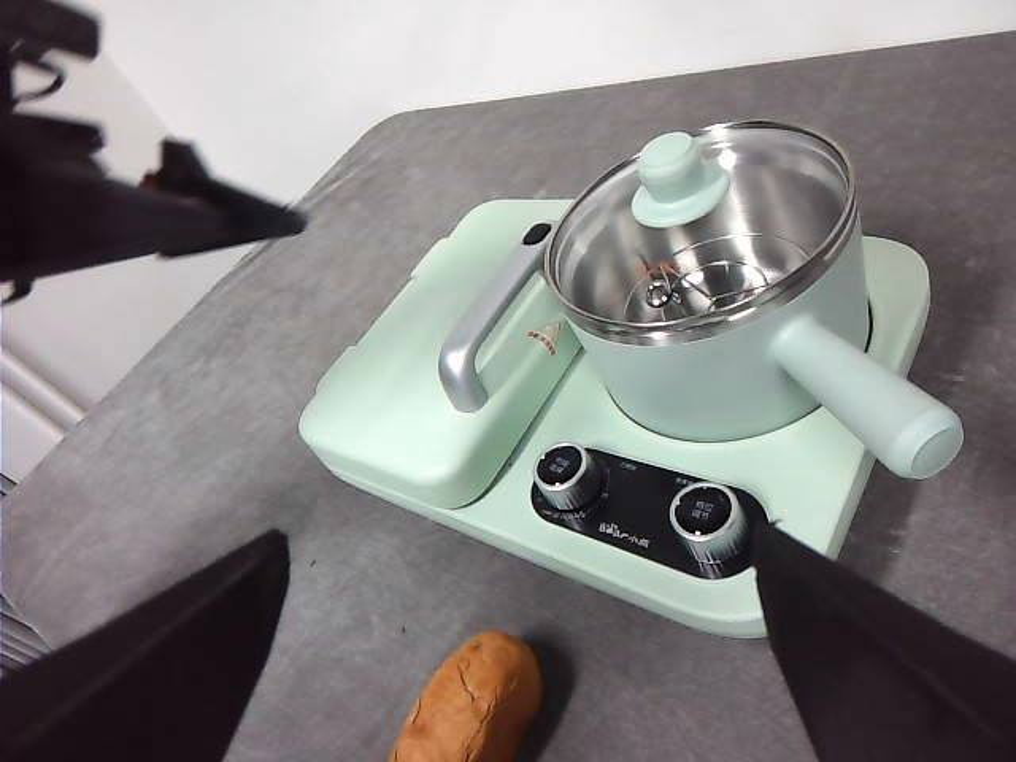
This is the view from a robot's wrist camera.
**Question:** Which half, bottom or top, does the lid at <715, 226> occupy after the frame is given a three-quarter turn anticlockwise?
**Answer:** bottom

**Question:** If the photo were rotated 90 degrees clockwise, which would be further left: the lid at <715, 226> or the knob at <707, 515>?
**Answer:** the knob

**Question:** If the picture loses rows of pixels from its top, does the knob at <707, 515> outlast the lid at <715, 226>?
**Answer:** yes

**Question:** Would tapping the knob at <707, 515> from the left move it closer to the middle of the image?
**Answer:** no

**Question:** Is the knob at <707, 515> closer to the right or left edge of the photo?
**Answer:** right

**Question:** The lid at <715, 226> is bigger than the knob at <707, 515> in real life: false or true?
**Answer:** true

